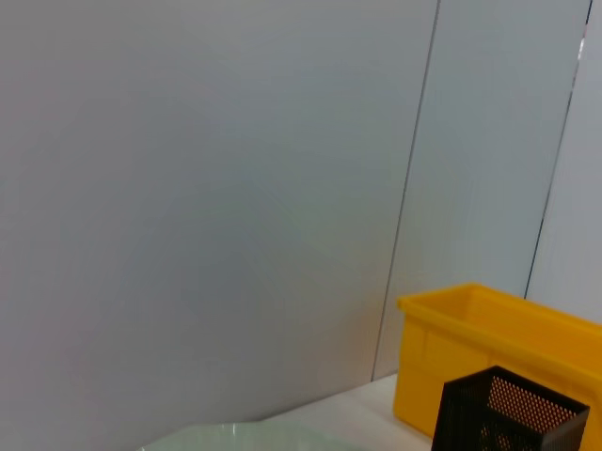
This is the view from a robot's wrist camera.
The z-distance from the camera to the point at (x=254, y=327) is 48.5 cm.
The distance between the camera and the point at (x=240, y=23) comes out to 40.1 cm.
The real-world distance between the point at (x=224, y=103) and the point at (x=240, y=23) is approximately 5.6 cm.
